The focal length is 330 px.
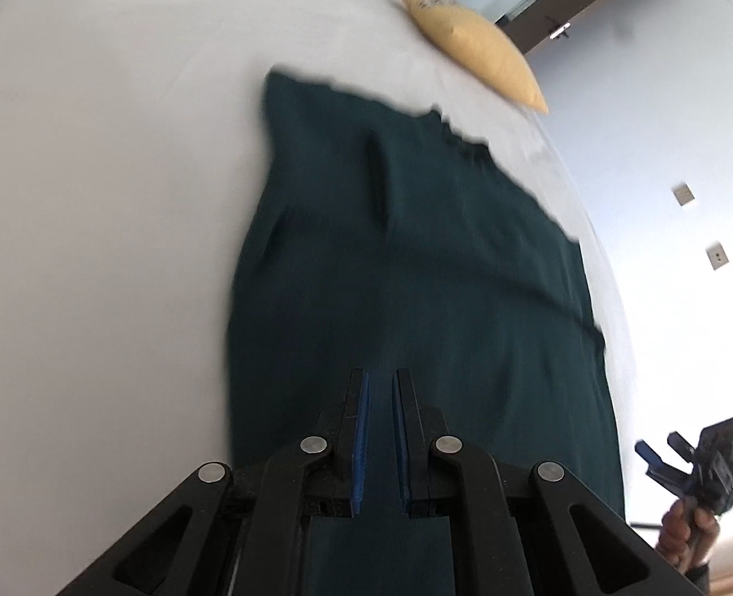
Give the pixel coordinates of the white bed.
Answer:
(93, 216)

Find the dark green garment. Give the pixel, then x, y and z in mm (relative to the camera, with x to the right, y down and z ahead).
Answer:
(417, 270), at (38, -21, 250)

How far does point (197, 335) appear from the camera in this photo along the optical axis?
0.156m

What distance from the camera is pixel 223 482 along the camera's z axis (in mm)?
65

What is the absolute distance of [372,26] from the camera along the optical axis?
52.4 centimetres

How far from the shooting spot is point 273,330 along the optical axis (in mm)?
171

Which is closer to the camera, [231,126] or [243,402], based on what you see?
[243,402]

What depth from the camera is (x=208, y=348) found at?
0.157m

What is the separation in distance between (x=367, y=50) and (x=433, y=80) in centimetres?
15.9

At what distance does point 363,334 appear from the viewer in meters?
0.201

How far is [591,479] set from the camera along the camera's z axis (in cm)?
29.5

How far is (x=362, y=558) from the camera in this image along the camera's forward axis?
13.9 centimetres

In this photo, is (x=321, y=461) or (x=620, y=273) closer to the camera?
(x=321, y=461)

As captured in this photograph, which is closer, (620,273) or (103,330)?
(103,330)

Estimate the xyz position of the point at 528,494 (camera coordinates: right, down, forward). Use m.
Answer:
(0.038, 0.047, 0.063)

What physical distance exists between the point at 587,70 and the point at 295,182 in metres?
2.452

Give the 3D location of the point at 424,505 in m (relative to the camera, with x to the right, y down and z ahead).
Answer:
(0.013, 0.048, 0.066)

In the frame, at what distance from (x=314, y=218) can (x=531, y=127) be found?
966 millimetres

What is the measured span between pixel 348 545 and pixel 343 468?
10.8 centimetres
